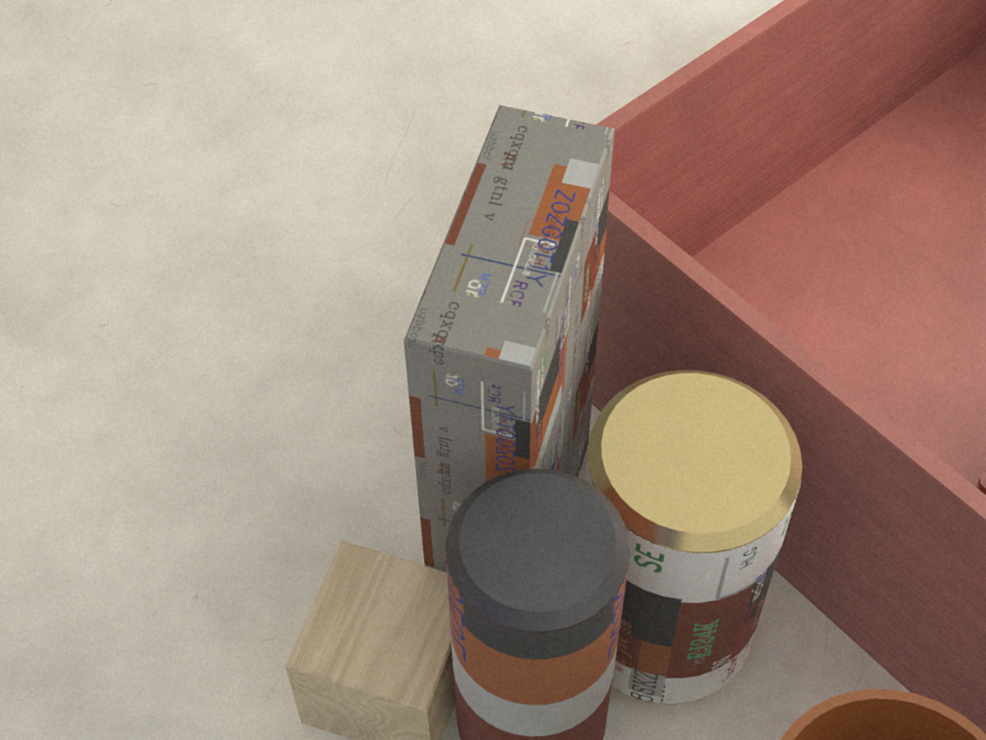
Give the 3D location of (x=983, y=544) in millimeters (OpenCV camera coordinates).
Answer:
(149, 53, 461)

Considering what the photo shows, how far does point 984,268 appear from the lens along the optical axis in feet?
2.161

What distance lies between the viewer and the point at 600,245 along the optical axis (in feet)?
1.631

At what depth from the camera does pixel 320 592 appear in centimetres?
51.8

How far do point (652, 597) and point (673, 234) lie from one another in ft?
0.670

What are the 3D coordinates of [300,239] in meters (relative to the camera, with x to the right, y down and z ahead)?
(-0.086, -0.058, 0.674)

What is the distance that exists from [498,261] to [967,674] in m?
0.221

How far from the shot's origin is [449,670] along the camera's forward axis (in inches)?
20.25

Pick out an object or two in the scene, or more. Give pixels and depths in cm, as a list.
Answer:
- cube (376, 650): 50.6 cm

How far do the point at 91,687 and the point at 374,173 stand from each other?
0.879 feet

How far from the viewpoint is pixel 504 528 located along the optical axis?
17.19 inches

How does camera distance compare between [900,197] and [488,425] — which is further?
[900,197]

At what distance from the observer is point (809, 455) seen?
0.511 metres

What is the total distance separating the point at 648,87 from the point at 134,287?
0.260 m

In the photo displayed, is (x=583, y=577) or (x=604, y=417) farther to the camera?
(x=604, y=417)

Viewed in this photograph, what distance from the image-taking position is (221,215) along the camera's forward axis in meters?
0.683

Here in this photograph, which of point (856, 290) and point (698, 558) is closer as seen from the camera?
point (698, 558)

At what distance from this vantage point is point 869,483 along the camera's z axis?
49.2 cm
